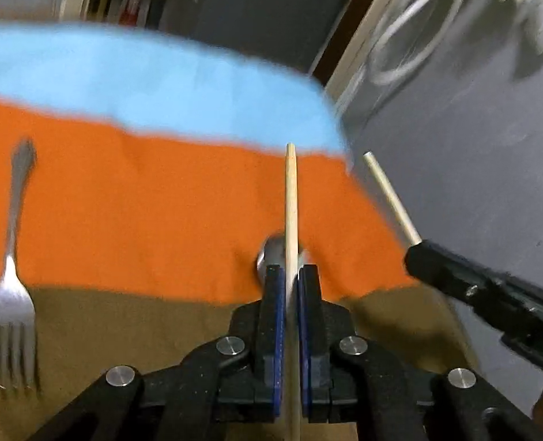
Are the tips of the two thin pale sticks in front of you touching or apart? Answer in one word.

Apart

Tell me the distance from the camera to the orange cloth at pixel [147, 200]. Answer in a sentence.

The camera sees the orange cloth at pixel [147, 200] at a depth of 22.3 centimeters.

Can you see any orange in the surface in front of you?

Yes, there is a wide orange band across it.

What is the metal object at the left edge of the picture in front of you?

A fork

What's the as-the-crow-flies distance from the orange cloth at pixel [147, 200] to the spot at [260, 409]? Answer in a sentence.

The distance separating the orange cloth at pixel [147, 200] and the spot at [260, 409] is roughly 18.0 centimeters.

